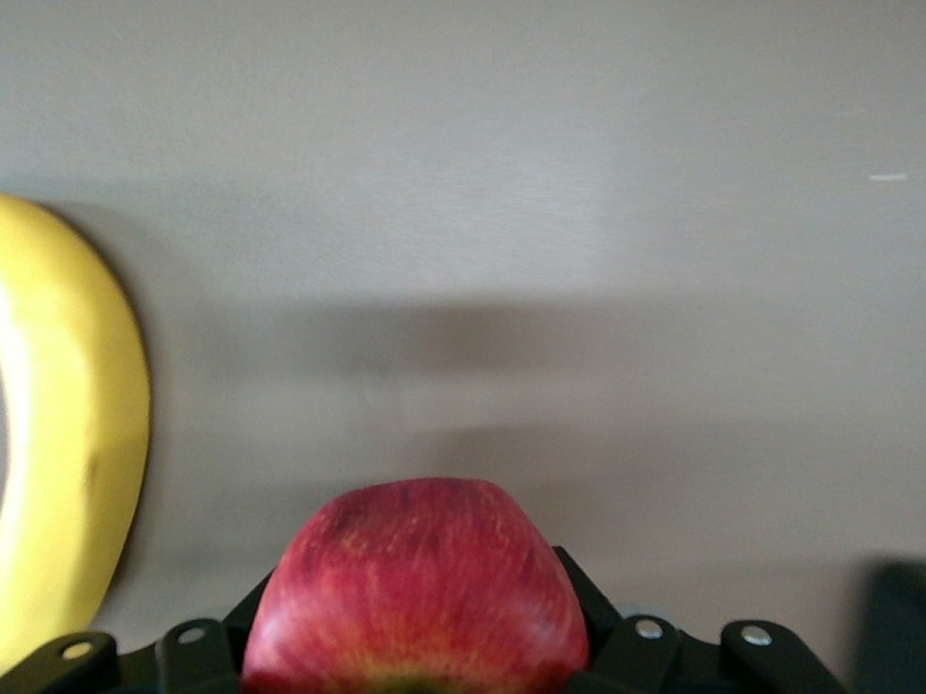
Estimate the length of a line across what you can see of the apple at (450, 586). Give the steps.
Real span ≈ 5.8 cm
Opposite edges: (266, 586), (572, 586)
Span in the image = 572 − 266 = 306 px
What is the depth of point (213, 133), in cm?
20.7
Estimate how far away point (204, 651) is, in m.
0.101
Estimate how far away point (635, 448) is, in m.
0.222
